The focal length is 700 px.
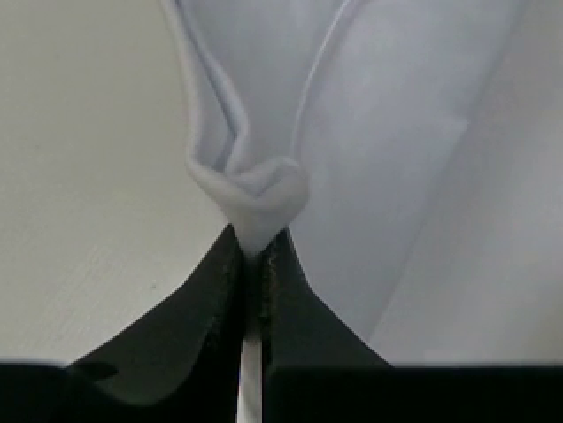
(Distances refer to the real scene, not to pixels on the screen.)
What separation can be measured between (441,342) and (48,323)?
25.6 cm

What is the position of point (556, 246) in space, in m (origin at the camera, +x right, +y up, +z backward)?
(0.184, -0.023, -0.467)

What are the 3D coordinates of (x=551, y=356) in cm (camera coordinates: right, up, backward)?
(17.5, -9.4, -45.7)

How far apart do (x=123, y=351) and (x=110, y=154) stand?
407 mm

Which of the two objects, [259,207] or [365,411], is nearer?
[365,411]

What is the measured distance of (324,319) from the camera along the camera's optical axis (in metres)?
0.10

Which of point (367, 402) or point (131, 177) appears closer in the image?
point (367, 402)

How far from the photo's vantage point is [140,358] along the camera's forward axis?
3.17 inches

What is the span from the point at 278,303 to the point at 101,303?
383 millimetres

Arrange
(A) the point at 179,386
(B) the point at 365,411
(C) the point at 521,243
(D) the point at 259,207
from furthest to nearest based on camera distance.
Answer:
(C) the point at 521,243
(D) the point at 259,207
(A) the point at 179,386
(B) the point at 365,411

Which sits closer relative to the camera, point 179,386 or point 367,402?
point 367,402

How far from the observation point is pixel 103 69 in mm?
483

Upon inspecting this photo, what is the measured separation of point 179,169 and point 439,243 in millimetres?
182

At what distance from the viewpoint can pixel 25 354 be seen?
45.7 cm

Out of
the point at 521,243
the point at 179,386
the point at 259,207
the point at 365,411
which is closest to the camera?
the point at 365,411

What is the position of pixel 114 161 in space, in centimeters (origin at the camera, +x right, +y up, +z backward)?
(-11.4, 3.4, -47.4)

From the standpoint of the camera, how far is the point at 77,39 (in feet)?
1.59

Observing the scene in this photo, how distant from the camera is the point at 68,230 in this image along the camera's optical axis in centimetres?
46.8

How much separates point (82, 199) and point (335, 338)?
40.9 cm

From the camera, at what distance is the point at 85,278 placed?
464 millimetres

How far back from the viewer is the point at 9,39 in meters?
0.48

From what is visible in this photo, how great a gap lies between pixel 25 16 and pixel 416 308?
0.34m

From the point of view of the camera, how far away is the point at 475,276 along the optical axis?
46.4 cm
